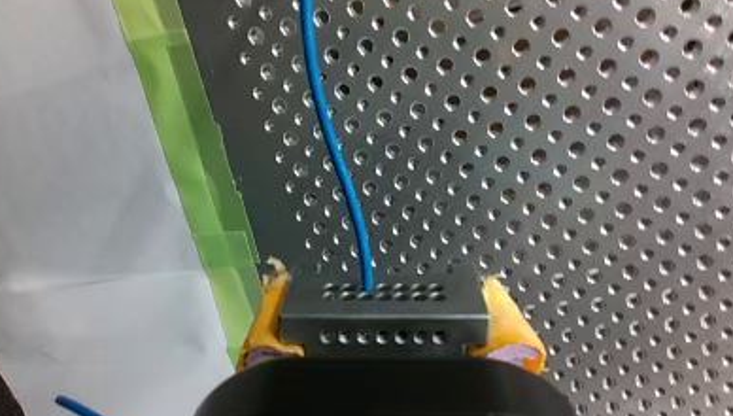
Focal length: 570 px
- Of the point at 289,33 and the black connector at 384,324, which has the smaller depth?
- The black connector at 384,324.
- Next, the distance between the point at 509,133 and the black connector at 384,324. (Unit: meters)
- 0.235 metres.
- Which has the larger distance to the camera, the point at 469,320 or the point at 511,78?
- The point at 511,78.
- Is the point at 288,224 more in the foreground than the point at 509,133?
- No.
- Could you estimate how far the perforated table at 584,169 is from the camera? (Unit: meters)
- 0.318 metres.
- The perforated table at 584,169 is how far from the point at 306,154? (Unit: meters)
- 0.162 metres.
